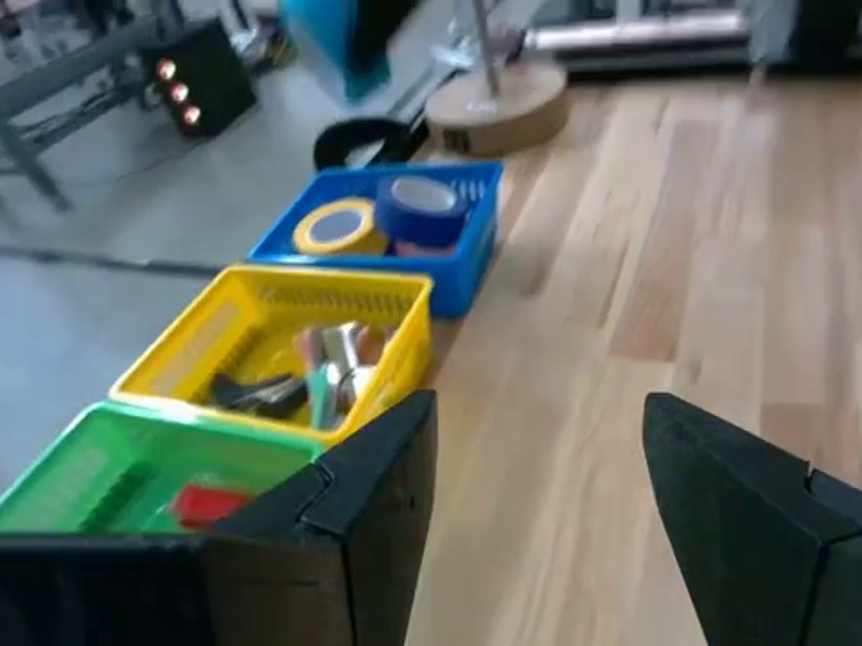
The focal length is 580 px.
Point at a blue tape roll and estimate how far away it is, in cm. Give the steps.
Pixel: (421, 207)
Edges: (377, 200), (465, 222)
Apparent size = √((465 - 377)² + (222 - 200)²) = 91 px
Actual size ≈ 5.8 cm
Distance from the camera = focal length × actual size / apparent size = 580 × 5.8 / 91 = 37.0 cm
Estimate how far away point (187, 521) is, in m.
0.282
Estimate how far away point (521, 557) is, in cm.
26.2
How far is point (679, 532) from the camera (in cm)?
9.0
